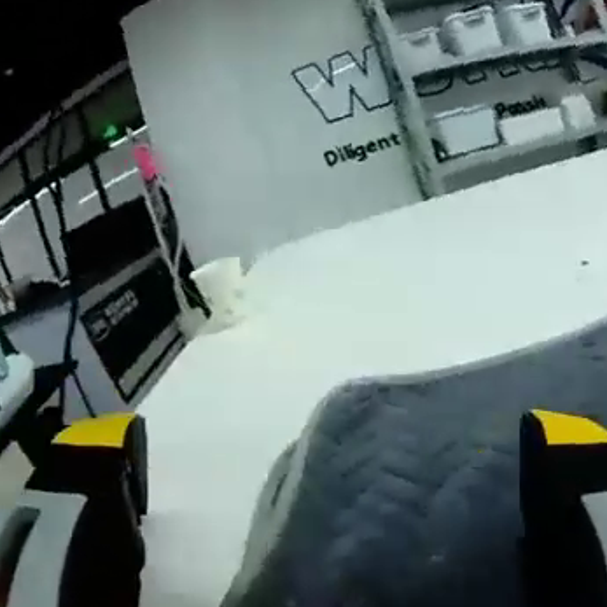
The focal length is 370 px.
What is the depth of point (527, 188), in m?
0.69
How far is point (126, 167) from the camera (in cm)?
295.0
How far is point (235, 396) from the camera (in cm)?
31.2
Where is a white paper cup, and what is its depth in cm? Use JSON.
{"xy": [221, 279], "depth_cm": 47.0}
